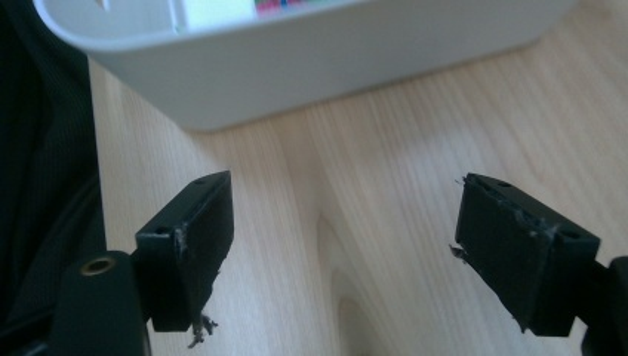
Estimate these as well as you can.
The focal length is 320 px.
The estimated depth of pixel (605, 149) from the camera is 19 cm.
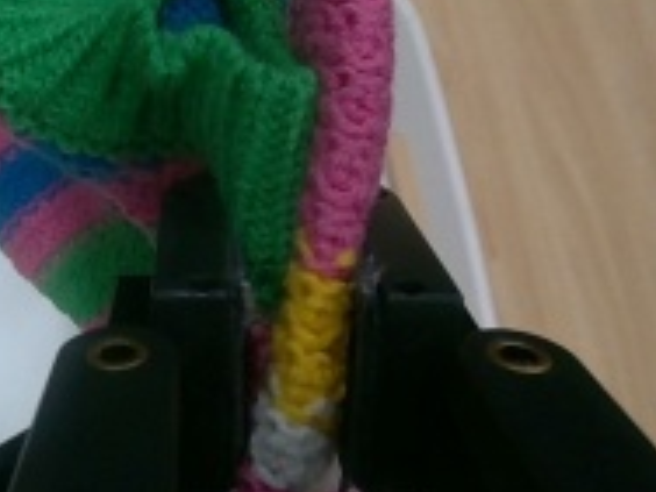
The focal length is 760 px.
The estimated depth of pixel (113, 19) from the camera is 9 cm.
